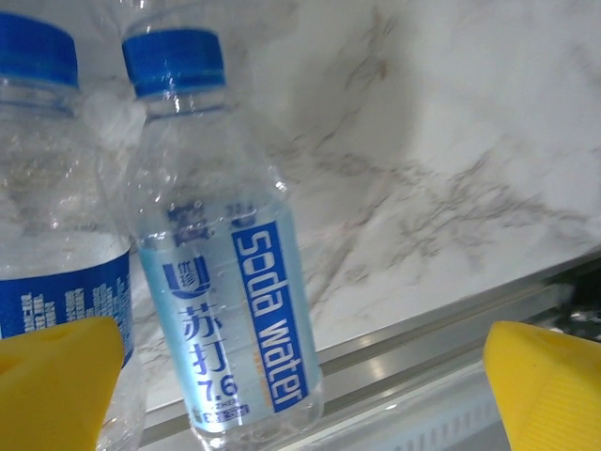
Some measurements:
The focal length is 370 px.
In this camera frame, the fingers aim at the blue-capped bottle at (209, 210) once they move up.
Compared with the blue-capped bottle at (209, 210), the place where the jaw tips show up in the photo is lower.
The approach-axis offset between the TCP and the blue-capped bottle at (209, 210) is 4 centimetres.
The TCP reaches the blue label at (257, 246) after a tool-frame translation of 2 centimetres to the left, 1 centimetre up and 4 centimetres forward.
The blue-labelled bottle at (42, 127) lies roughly 13 centimetres from the fingertips.
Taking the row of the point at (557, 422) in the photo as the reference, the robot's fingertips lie above it.
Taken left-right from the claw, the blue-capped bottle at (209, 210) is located 3 centimetres to the left.
